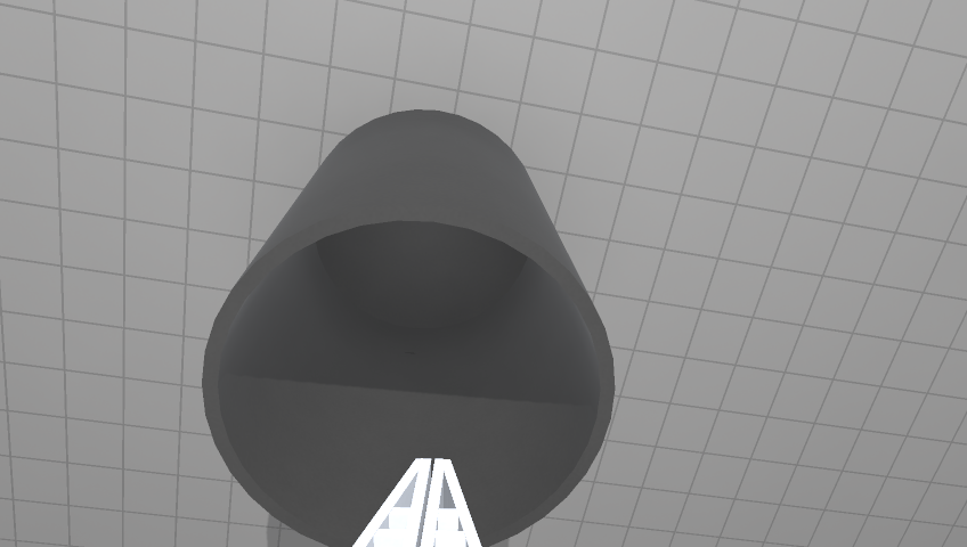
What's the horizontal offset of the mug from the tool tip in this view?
Left 17 millimetres.
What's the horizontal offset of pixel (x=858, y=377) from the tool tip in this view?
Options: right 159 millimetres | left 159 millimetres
right 159 millimetres
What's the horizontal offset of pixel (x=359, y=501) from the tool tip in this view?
Left 19 millimetres.
